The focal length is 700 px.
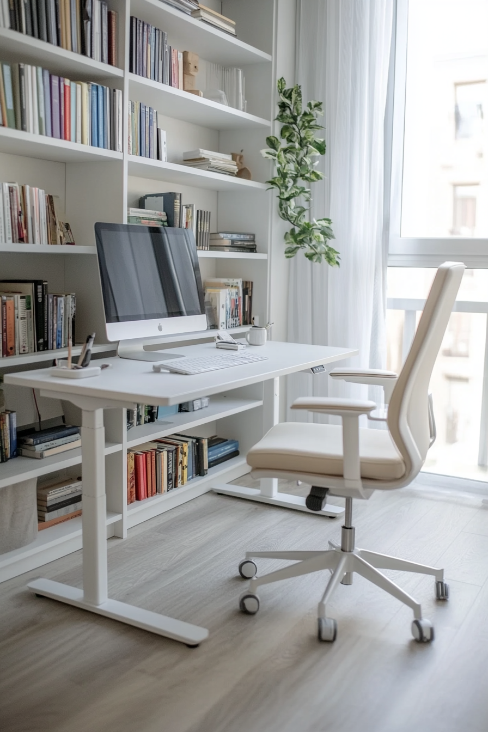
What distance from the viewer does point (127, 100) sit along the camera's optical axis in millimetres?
2547

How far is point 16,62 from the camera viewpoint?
234cm

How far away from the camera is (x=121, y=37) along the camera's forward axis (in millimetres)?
2510

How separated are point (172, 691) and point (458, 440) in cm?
227

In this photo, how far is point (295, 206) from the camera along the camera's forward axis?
3.47 metres

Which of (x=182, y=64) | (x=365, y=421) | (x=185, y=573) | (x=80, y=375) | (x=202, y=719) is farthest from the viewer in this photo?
(x=365, y=421)

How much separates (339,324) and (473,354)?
68 centimetres

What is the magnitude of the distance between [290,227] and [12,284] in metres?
1.66

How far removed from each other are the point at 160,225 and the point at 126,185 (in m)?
0.44

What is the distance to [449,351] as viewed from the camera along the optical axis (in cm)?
353

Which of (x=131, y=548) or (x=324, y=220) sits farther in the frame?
(x=324, y=220)

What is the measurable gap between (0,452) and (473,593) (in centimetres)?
164

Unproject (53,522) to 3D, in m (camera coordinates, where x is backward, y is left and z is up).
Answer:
(-2.57, 0.70, -0.58)

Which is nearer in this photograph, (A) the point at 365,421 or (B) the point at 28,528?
(B) the point at 28,528

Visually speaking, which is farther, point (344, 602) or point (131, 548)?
point (131, 548)

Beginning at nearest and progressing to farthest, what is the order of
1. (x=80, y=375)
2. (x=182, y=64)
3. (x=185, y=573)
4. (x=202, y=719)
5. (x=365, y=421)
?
(x=202, y=719) → (x=80, y=375) → (x=185, y=573) → (x=182, y=64) → (x=365, y=421)

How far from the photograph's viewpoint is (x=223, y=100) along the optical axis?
3225 millimetres

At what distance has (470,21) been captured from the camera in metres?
3.29

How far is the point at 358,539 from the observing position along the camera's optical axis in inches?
108

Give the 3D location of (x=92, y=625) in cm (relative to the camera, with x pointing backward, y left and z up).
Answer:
(-205, 45, -77)

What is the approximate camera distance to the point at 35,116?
7.42ft

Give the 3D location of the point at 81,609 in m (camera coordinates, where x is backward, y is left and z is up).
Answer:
(-2.14, 0.50, -0.75)

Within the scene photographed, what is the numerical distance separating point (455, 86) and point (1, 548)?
288 cm
